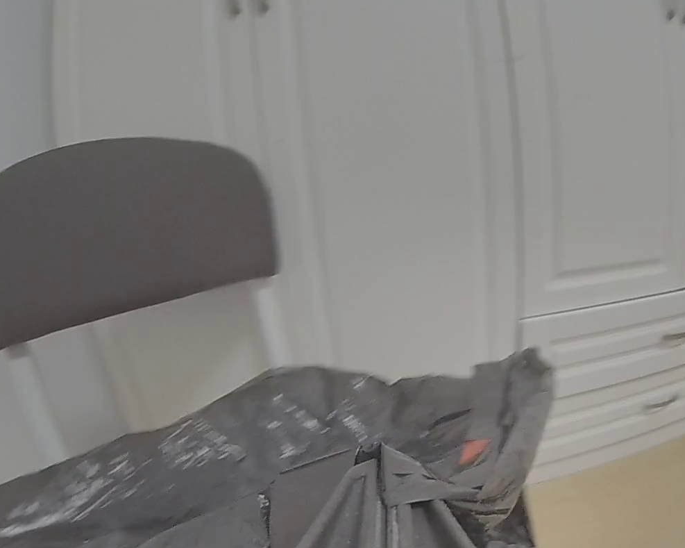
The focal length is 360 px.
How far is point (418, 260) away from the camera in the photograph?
572mm

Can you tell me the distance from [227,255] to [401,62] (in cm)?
38.3

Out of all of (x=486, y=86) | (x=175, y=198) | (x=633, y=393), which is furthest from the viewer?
(x=633, y=393)

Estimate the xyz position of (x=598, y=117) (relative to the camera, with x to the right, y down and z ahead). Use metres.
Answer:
(0.432, -0.276, 0.497)

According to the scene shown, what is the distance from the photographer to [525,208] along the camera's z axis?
1.782 feet

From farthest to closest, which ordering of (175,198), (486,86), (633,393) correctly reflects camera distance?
(633,393)
(486,86)
(175,198)

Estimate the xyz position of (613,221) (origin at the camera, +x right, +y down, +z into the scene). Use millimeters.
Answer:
(487, -99, 539)

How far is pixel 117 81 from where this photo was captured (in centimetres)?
52.3

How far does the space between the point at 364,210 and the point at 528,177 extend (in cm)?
27.5

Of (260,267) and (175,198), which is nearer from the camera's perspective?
(175,198)

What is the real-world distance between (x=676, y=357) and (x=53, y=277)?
3.595 feet

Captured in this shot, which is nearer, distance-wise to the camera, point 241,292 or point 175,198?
point 175,198

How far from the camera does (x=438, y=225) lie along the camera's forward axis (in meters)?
0.558

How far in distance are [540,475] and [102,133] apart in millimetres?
1137

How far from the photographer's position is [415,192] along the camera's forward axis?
547 millimetres

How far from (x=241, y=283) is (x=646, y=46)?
848 mm

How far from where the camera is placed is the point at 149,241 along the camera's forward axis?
411 millimetres

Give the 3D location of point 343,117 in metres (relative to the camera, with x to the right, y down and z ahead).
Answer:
(-0.001, -0.239, 0.525)

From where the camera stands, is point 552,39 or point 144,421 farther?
point 144,421

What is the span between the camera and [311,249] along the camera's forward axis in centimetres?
57.6

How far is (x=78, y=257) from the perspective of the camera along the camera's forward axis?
357mm

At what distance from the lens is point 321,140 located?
21.07 inches

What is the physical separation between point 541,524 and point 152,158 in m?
0.947
